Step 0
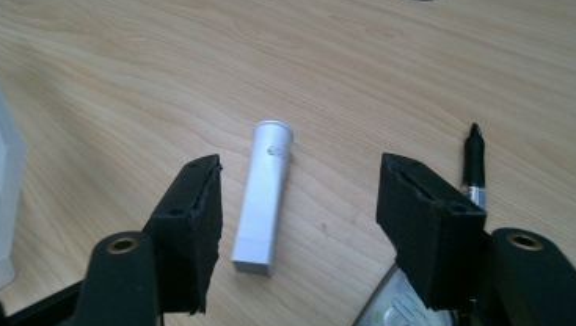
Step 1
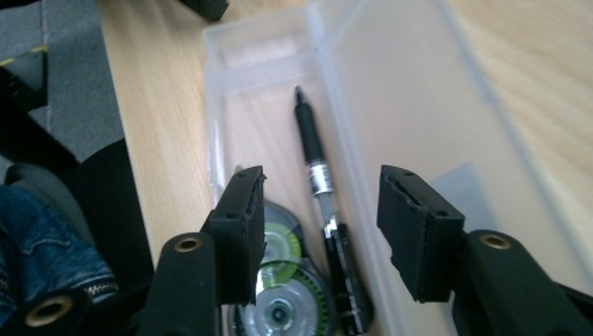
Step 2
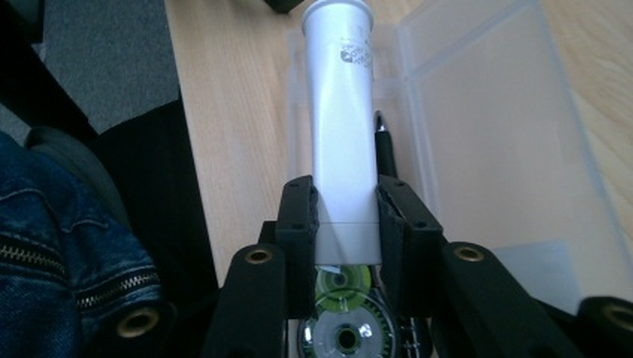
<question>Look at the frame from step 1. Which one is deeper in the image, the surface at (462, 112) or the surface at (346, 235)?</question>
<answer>The surface at (462, 112) is the farther one.</answer>
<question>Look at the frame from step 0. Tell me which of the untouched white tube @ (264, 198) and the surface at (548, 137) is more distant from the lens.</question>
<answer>The surface at (548, 137) is farther.</answer>
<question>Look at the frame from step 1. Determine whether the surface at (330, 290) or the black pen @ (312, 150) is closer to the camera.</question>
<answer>Looks like the surface at (330, 290).</answer>
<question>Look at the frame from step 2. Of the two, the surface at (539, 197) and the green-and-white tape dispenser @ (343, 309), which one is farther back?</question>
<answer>The surface at (539, 197), I'd say.</answer>
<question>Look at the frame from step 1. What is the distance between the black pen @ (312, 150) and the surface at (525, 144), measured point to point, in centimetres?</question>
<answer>About 11.4 centimeters.</answer>
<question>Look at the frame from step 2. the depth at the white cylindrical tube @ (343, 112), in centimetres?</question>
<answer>About 10.7 centimeters from the camera.</answer>
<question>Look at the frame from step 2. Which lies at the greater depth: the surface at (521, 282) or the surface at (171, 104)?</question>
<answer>My answer is the surface at (171, 104).</answer>
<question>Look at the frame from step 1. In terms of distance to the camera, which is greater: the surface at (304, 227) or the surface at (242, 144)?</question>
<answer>The farther one is the surface at (242, 144).</answer>
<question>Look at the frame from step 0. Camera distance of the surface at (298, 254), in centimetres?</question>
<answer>About 18.7 centimeters.</answer>
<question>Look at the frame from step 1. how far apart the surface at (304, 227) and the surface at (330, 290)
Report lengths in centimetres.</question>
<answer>That's roughly 3.5 centimeters.</answer>
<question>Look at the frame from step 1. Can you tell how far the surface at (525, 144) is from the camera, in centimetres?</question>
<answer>The depth is 16.2 centimeters.</answer>
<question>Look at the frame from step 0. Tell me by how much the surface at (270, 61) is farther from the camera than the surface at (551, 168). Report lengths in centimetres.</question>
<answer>The surface at (270, 61) sits 6.4 centimeters further back.</answer>
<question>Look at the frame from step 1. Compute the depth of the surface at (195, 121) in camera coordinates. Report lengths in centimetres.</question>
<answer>Its depth is about 20.1 centimeters.</answer>
